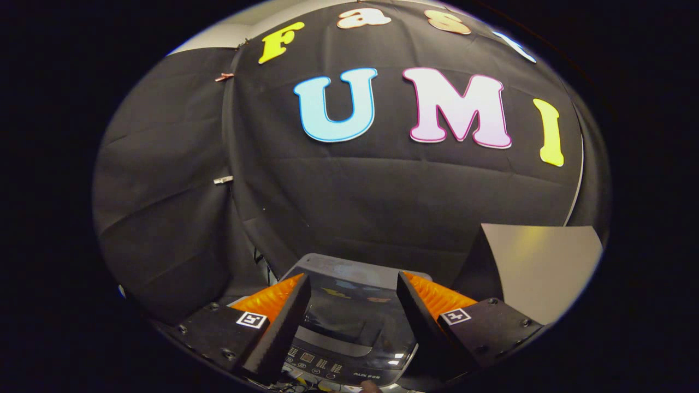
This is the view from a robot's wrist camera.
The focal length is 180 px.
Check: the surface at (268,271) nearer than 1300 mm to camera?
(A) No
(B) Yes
B
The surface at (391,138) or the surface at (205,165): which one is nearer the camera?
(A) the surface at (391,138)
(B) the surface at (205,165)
A
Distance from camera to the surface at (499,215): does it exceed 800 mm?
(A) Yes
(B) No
B
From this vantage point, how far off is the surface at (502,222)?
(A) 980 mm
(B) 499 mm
B
